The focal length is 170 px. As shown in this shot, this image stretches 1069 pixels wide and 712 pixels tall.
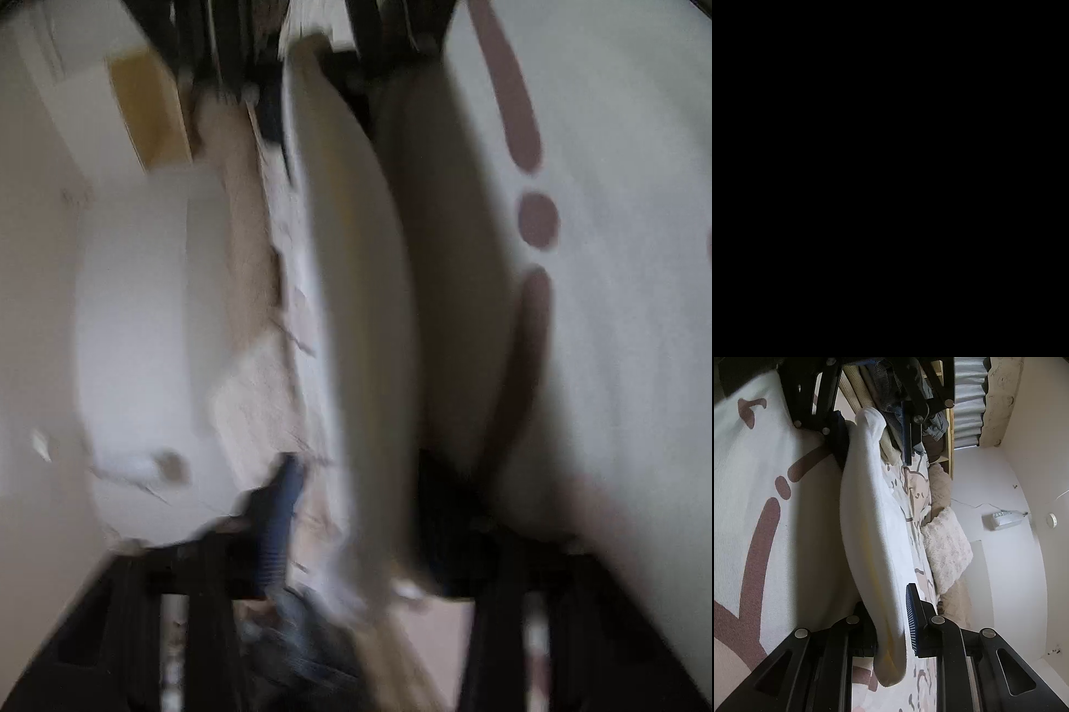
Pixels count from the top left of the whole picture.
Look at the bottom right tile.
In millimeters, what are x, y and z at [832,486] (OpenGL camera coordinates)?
(-43, 36, -116)

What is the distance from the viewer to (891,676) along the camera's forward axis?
6.7 centimetres

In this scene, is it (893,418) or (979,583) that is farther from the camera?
(979,583)

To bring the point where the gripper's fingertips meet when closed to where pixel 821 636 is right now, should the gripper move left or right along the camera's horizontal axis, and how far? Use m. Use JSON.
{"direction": "left", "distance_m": 0.036}

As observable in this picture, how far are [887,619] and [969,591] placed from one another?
1.336 meters

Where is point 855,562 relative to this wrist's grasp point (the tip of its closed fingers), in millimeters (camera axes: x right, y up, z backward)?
(-21, 31, 44)

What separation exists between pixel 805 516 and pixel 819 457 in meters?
0.052

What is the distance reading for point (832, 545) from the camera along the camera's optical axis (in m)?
0.102

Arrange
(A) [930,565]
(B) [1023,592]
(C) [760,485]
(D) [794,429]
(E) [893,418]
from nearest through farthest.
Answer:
1. (C) [760,485]
2. (D) [794,429]
3. (E) [893,418]
4. (A) [930,565]
5. (B) [1023,592]

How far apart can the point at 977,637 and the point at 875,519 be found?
0.253 ft

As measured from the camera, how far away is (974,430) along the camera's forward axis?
3.627ft

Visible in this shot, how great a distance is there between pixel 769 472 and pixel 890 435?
31.0cm

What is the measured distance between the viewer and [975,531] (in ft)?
4.102

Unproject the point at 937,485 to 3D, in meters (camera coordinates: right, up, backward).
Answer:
(0.294, 0.314, -1.022)

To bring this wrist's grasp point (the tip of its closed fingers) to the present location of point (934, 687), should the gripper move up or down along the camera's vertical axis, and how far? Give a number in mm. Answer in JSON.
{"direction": "down", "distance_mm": 338}

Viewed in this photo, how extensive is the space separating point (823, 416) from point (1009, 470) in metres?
1.696

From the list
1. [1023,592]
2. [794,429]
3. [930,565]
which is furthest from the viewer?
[1023,592]

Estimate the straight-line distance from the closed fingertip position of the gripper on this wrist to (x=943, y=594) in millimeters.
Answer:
898

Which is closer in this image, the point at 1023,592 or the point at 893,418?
the point at 893,418

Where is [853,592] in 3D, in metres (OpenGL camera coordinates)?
(-0.026, -0.039, -0.107)

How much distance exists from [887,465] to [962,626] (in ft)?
3.364

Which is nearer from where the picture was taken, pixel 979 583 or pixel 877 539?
pixel 877 539

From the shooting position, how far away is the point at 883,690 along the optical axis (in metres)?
0.092

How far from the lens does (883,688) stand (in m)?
0.093

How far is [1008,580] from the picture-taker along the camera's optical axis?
110.2 cm

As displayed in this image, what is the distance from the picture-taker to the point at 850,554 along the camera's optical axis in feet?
0.275

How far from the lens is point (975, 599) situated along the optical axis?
1.158 metres
